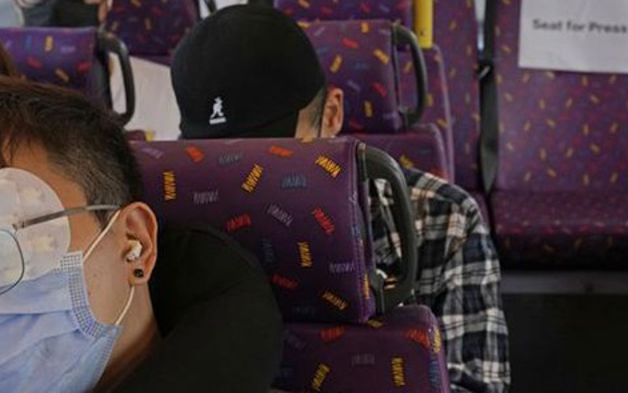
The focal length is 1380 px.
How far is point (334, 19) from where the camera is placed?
170 inches

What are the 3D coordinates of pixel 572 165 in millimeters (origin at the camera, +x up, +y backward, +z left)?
(115, -5185, -964)

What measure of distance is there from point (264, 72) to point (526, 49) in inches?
114

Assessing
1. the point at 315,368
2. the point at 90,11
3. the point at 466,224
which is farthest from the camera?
the point at 90,11

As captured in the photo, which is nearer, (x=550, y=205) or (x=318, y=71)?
(x=318, y=71)

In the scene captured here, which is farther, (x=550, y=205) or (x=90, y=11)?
(x=550, y=205)

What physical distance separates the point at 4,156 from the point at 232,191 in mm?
350

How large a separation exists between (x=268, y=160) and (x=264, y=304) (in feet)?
0.89

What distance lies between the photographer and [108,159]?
1534 mm

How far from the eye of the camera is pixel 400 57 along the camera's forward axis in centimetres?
445

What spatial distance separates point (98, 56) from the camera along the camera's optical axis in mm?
3429

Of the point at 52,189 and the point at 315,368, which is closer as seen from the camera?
the point at 52,189

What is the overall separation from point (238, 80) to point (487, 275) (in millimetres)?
581

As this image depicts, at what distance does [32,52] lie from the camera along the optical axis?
3360 millimetres

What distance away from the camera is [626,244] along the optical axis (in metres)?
4.59

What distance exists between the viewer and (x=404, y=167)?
2.51 m

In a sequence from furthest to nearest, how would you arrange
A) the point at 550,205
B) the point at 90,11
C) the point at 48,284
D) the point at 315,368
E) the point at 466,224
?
the point at 550,205, the point at 90,11, the point at 466,224, the point at 315,368, the point at 48,284

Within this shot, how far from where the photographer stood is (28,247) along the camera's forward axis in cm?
143

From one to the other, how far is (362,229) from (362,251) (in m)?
0.03

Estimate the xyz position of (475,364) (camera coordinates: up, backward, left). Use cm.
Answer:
(-27, -224, -26)

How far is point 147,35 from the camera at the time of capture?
448 cm

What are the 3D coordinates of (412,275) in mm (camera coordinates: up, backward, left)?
(-101, -1785, -127)

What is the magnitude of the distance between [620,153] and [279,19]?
2.82m
